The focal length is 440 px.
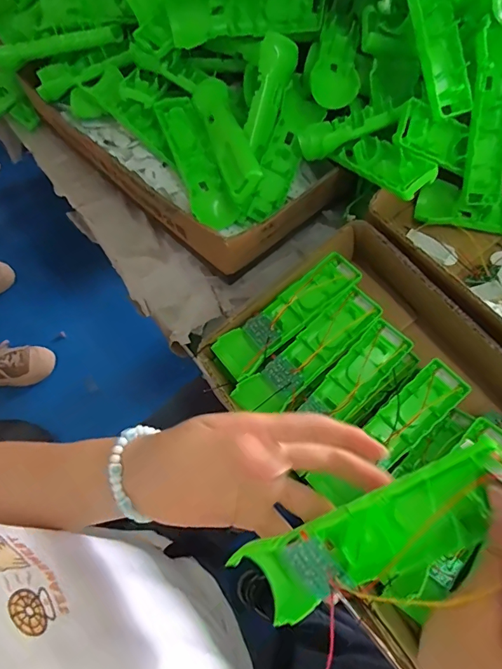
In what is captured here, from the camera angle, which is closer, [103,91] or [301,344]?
[301,344]

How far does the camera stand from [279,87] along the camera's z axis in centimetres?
48.1

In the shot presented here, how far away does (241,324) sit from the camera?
44.7 cm

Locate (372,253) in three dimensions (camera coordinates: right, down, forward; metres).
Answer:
(0.120, -0.079, 0.439)

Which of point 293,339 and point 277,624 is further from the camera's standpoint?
point 293,339

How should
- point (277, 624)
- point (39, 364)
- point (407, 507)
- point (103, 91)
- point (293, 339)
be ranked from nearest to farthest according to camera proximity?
point (407, 507) < point (277, 624) < point (293, 339) < point (103, 91) < point (39, 364)

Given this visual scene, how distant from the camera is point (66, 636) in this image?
0.226 metres

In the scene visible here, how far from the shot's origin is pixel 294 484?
0.274 metres

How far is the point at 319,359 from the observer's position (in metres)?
0.421

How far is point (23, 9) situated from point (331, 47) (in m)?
0.451

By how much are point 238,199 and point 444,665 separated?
1.349ft

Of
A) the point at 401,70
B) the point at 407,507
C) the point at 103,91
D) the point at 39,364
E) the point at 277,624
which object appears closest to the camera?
the point at 407,507

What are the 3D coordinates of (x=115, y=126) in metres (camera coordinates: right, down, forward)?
(-0.165, -0.253, 0.554)

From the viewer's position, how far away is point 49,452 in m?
0.331

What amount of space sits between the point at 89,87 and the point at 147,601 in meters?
0.569

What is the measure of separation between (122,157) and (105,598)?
1.538 feet

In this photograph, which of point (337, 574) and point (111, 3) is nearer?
point (337, 574)

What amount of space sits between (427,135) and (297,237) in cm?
17.3

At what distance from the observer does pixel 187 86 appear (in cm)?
52.4

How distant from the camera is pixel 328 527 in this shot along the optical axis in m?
0.226

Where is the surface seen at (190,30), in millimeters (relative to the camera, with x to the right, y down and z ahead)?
(-65, -323, 490)

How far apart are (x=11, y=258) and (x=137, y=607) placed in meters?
1.525

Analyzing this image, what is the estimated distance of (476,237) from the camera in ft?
1.587
